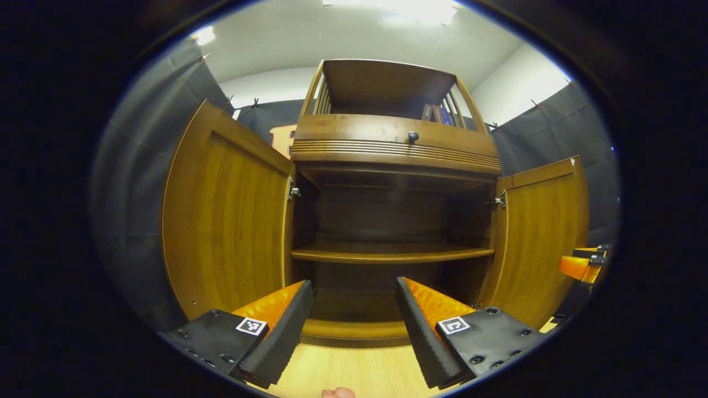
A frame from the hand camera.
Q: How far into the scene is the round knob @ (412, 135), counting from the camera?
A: 38.3 cm.
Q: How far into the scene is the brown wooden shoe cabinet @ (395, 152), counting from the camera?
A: 39.7 cm.
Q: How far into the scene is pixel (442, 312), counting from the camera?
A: 7.4 cm.
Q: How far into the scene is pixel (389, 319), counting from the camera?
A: 49.1 cm.
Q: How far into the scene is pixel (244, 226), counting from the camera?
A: 22.6 cm.
